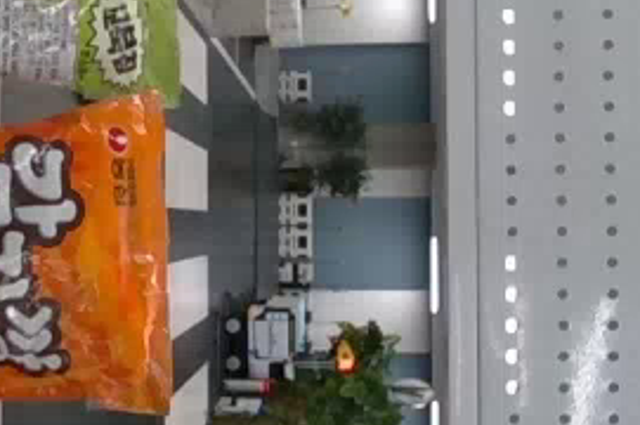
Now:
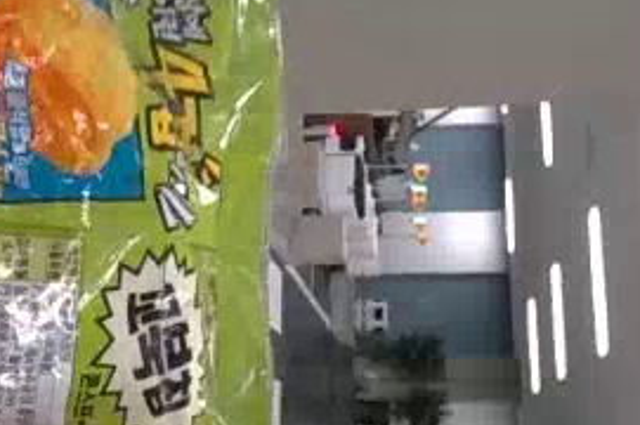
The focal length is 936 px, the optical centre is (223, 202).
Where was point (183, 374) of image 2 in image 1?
[132, 52]
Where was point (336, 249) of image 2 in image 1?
[259, 21]
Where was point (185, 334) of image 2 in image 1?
[133, 31]
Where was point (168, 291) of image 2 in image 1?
[123, 7]
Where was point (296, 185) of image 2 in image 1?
out of view
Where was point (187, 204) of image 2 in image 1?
out of view
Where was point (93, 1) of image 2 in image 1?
out of view
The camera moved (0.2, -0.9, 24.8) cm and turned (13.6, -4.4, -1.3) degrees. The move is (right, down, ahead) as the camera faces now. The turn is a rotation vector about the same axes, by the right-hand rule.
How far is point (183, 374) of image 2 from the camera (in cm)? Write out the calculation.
Match in image 1: (132, 52)
Lens distortion: small
With the camera's turn undone = (132, 52) rotated by (-13.6, 4.4, 1.3) degrees = (206, 275)
Disparity in y = 275 - 374 = -99 px
Pixels from centre = 275 - 202 = 73 px
Depth = (focal length · move down - pixels from centre · move ahead) / disparity = (936 · (-0.9) - 73 · 24.8) / (-99) = (-842.4 - 1810.4) / (-99) = -2652.8 / (-99) = 26.8 cm
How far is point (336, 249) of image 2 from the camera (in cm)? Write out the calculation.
Match in image 1: (259, 21)
Lens distortion: small
With the camera's turn undone = (259, 21) rotated by (-13.6, 4.4, 1.3) degrees = (332, 247)
Disparity in x = 332 - 336 = -4 px, too small to triangulate
Estimated depth ≈ 764.3 cm
